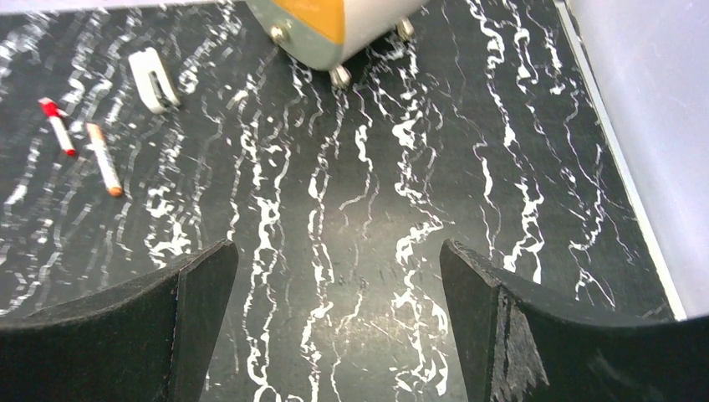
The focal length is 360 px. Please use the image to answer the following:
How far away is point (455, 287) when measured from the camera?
0.127m

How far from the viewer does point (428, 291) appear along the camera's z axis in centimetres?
35.8

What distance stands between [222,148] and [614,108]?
0.486 m

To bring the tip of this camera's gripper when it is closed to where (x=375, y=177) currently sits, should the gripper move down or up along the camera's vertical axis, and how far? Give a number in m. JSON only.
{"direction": "up", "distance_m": 0.049}

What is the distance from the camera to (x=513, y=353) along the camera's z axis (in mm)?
83

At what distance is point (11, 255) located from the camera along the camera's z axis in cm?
40.5

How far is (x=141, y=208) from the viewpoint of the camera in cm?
42.3

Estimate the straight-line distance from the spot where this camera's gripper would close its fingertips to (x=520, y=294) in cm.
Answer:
7.9

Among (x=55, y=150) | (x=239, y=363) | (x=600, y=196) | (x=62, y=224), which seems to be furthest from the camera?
(x=55, y=150)

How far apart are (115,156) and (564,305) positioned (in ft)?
1.727

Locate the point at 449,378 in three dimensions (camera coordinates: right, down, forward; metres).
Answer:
(0.084, 0.155, 0.323)

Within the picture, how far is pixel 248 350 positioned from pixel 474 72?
0.433 m

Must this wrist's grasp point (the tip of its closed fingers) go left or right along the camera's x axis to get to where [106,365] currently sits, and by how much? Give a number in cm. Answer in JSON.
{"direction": "left", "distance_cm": 4.1}

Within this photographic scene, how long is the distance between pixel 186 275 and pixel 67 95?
578 millimetres

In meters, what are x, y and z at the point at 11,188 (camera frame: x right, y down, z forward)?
(-0.430, -0.021, 0.448)

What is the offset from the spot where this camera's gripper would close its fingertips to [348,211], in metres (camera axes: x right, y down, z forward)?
(0.000, -0.010, 0.254)

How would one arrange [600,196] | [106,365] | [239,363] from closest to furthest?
[106,365] < [239,363] < [600,196]

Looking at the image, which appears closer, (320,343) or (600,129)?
(320,343)

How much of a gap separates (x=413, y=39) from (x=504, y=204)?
0.279 m

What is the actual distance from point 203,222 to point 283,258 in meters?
0.106

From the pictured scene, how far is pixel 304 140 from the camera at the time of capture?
1.482 feet

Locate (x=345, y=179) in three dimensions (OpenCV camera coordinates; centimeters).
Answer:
(-1.1, -2.9, 42.2)

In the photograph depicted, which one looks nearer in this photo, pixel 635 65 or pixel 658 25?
pixel 658 25

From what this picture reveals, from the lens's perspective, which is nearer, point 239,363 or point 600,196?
point 239,363

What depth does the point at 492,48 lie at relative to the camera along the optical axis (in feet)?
1.644

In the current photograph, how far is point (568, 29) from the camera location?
0.507 m

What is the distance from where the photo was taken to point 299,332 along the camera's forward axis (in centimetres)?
34.8
